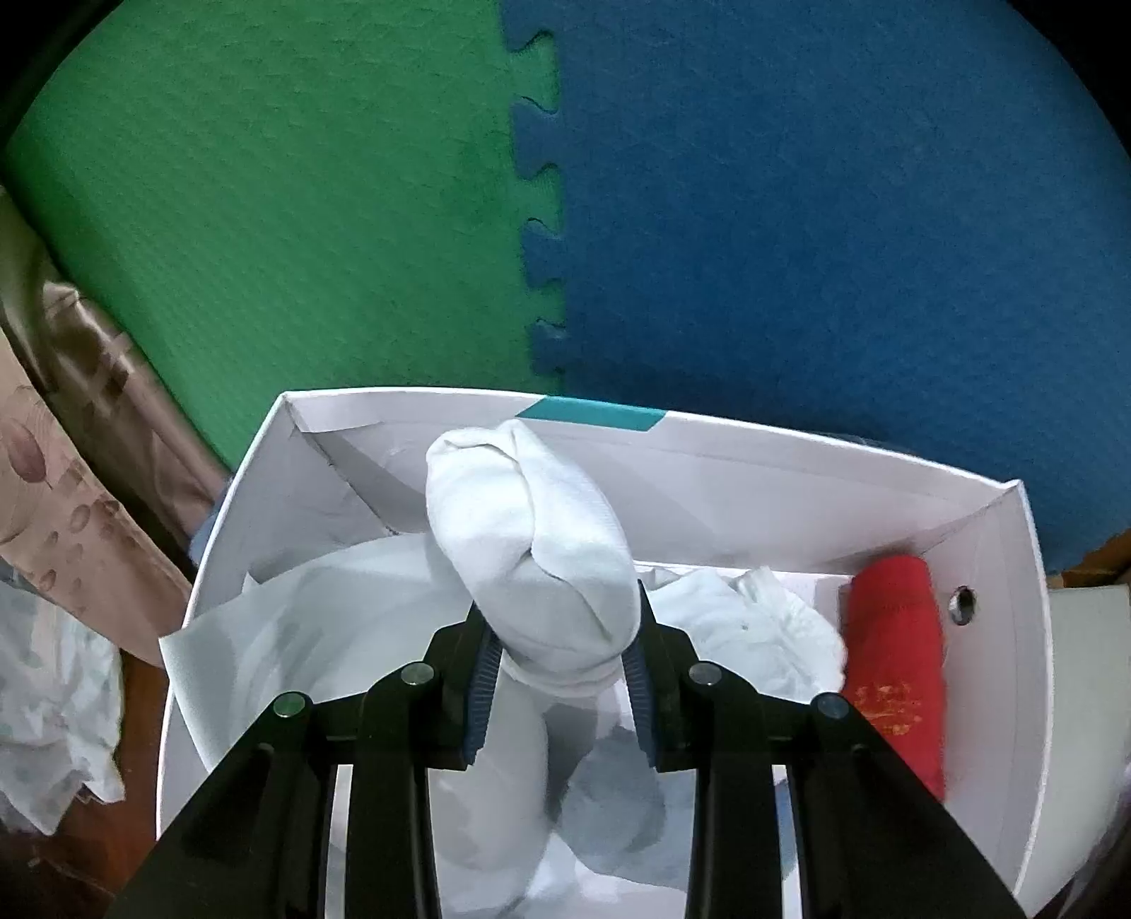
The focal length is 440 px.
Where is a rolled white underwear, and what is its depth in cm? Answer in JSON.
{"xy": [531, 538], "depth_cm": 9.6}
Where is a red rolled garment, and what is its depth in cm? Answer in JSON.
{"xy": [895, 665], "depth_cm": 12.8}
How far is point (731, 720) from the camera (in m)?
0.063
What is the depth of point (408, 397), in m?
0.119
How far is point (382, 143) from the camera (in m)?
0.164
